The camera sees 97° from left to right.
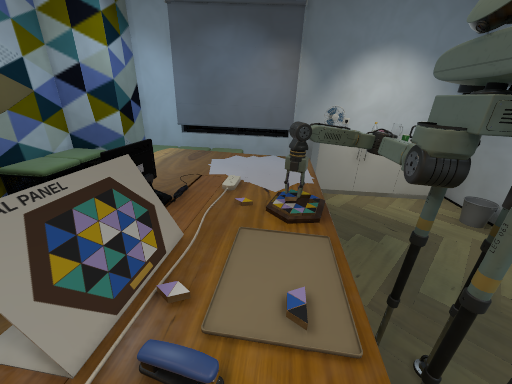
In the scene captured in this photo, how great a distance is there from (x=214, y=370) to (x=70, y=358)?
0.246 m

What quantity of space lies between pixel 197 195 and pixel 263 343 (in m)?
0.739

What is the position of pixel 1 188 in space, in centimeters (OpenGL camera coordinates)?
(-250.1, 3.4, -221.6)

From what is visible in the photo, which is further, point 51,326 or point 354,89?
point 354,89

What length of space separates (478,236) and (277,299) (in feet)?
9.073

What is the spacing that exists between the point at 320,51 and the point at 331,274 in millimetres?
3044

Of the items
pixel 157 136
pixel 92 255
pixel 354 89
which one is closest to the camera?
pixel 92 255

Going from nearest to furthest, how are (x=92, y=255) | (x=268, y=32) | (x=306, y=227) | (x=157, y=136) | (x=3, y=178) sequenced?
(x=92, y=255) → (x=306, y=227) → (x=3, y=178) → (x=268, y=32) → (x=157, y=136)

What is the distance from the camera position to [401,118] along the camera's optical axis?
307.0 centimetres

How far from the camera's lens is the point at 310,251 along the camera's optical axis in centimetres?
69.6

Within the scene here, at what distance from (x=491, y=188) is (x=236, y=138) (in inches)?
121.74

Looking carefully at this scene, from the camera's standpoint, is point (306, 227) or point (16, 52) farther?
point (16, 52)

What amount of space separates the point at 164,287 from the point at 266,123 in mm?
2944

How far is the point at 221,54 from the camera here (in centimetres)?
290.3

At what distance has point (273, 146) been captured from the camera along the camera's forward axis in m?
3.328

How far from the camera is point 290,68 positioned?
9.559 feet

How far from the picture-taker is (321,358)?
413mm

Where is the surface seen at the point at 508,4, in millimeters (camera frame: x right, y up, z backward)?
(477, 355, -426)

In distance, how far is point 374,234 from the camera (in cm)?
219.6

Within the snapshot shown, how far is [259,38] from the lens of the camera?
281.0 centimetres

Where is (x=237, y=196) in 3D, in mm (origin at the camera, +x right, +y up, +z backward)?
(-87, -21, -1064)

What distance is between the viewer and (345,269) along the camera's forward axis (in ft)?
2.079

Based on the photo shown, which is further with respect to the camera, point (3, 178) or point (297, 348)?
point (3, 178)
